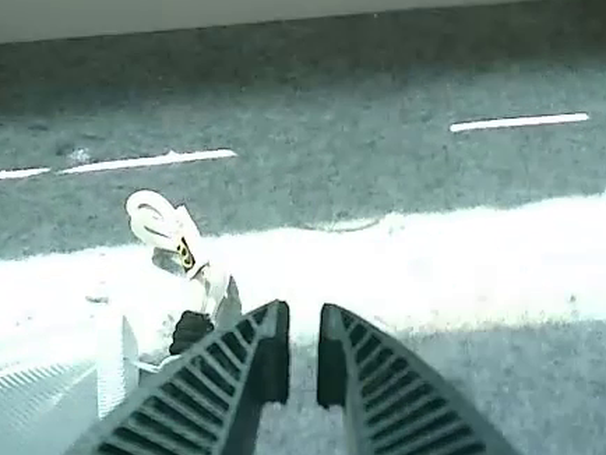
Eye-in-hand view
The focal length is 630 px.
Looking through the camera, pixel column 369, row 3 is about 49.5 cm away.
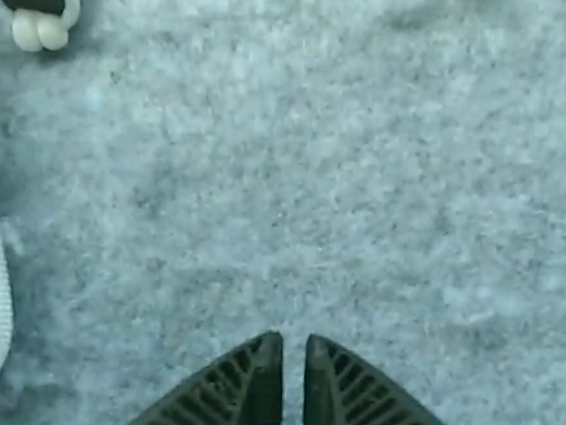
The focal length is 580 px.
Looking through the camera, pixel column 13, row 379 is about 14.4 cm away.
